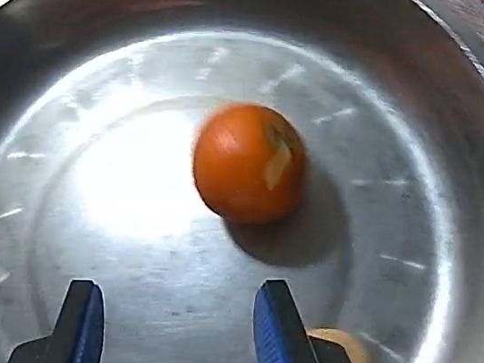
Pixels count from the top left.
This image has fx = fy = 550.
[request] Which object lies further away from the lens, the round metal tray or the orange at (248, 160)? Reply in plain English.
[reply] Of the round metal tray and the orange at (248, 160), the one sitting further away is the round metal tray.
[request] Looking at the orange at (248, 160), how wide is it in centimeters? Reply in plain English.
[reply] The width across the orange at (248, 160) works out to 3.6 cm.
